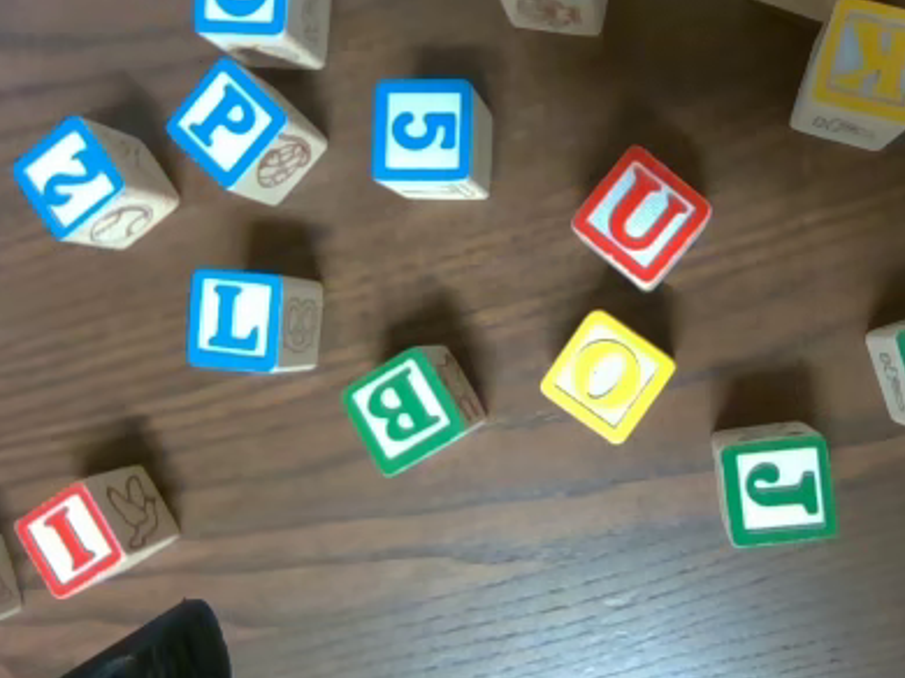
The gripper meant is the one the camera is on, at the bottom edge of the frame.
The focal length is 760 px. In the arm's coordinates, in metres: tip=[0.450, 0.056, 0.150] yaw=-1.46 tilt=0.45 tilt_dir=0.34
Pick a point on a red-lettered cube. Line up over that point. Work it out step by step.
Red-lettered cube: at (641, 224)
Spot straight below the gripper: (619, 483)
Gap right in the image ~ 0.007 m
Gap up in the image ~ 0.080 m
Image right, in the arm's axes = (cos(yaw), sin(yaw)) = (cos(-1.46), sin(-1.46)) = (0.111, -0.994)
Image up, in the arm's axes = (-sin(yaw), cos(yaw)) = (0.994, 0.111)
Move = gap right * image right + gap up * image up = 0.007 * (0.111, -0.994) + 0.080 * (0.994, 0.111) = (0.080, 0.002) m
New position = tip + move = (0.450, 0.056) + (0.080, 0.002) = (0.530, 0.058) m
Distance to move = sqrt(0.080**2 + 0.002**2) = 0.080 m
Lined up before moving (within 0.02 m)? 0.080 >= 0.02, so no
